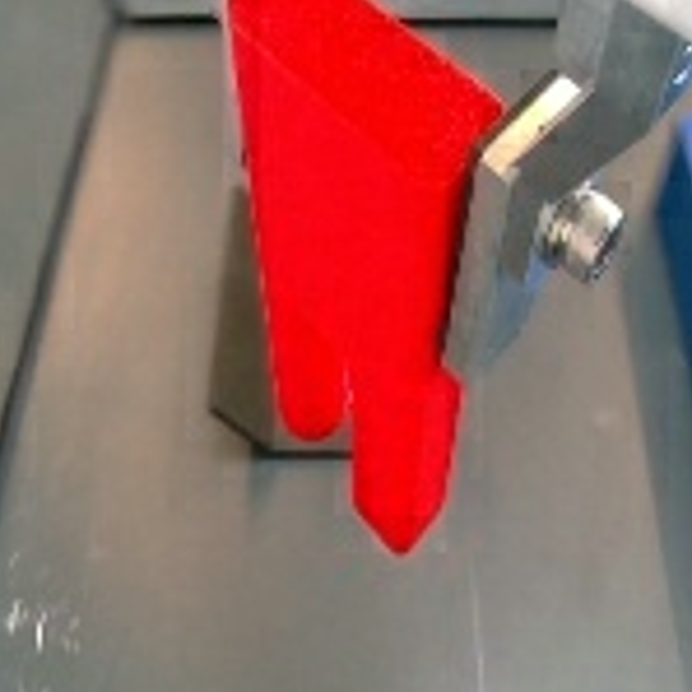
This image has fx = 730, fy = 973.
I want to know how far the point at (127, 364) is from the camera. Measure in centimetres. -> 41.3 cm
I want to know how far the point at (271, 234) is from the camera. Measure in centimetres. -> 15.7 cm
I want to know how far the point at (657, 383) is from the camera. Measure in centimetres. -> 40.3 cm
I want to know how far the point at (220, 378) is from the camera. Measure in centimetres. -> 36.3 cm
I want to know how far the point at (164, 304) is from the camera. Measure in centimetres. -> 43.4 cm
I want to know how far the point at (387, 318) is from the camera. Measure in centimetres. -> 13.8 cm
